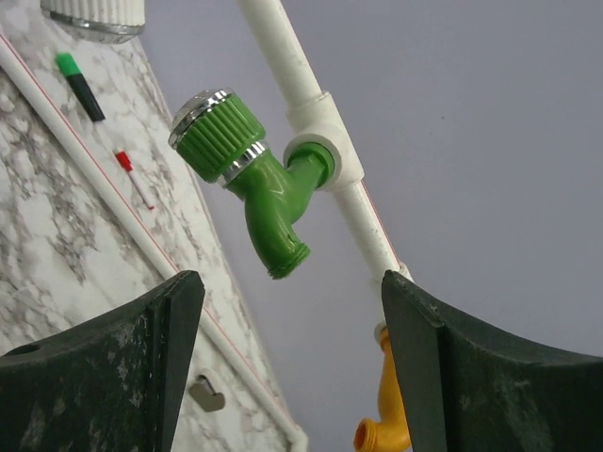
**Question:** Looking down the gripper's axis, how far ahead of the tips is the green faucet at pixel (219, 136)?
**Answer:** approx. 4.8 cm

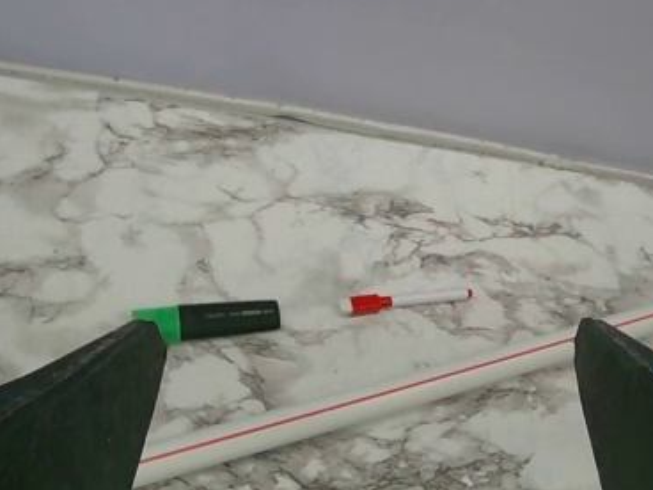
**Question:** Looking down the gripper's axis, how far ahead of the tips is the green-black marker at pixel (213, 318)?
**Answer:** approx. 20.5 cm

